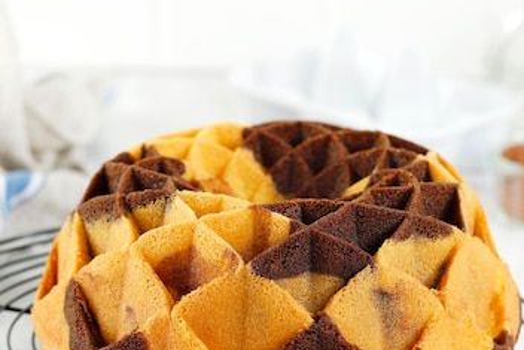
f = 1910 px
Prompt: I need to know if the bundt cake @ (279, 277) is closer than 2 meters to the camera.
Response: yes

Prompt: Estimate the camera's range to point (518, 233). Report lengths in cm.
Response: Depth: 136.8 centimeters.

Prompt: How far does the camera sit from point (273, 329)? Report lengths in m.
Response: The camera is 0.976 meters from point (273, 329).

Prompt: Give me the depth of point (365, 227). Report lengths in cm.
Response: 101.2 centimeters or so.

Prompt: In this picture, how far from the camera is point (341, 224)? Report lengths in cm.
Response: 100.3 centimeters from the camera.

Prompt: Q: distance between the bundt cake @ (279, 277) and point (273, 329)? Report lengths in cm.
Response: Around 2.7 centimeters, point to point.

